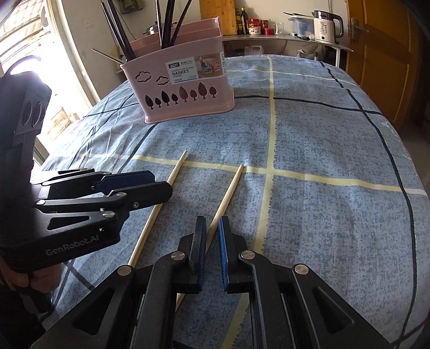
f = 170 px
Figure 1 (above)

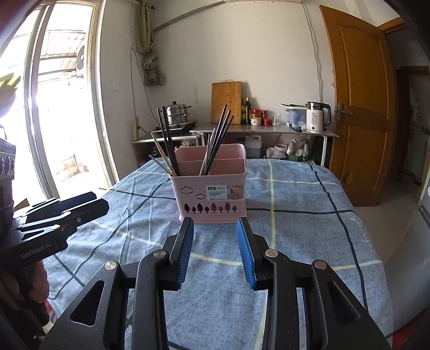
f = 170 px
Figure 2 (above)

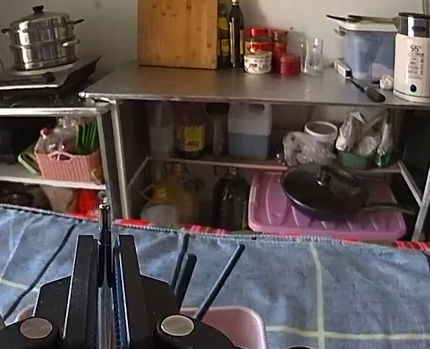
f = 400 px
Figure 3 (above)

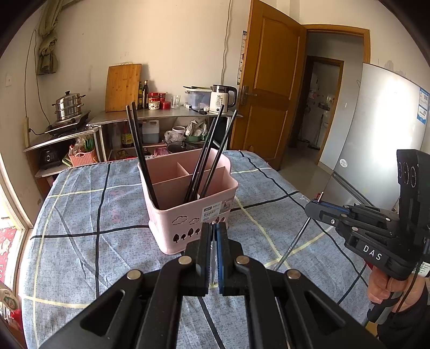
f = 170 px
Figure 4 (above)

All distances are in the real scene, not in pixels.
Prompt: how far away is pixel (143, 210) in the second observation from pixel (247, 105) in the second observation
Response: 1428 millimeters

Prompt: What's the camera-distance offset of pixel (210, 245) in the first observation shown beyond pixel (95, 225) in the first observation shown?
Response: 51 millimeters

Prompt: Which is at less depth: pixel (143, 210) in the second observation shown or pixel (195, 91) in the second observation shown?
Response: pixel (143, 210) in the second observation shown

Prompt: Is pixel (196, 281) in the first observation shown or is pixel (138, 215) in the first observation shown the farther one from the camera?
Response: pixel (138, 215) in the first observation shown

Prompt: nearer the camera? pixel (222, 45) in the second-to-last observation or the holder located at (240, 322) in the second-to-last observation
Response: the holder located at (240, 322) in the second-to-last observation

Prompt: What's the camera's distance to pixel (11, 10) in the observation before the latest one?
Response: 1460 millimeters

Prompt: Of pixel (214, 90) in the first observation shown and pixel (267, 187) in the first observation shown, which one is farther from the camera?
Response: pixel (214, 90) in the first observation shown

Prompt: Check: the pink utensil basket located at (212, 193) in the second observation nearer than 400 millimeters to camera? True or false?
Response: true

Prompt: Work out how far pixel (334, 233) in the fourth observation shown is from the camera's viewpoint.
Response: 325 millimeters

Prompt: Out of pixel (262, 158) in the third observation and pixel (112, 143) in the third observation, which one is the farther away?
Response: pixel (262, 158) in the third observation

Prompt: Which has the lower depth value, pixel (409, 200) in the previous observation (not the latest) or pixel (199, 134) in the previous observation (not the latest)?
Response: pixel (409, 200) in the previous observation (not the latest)

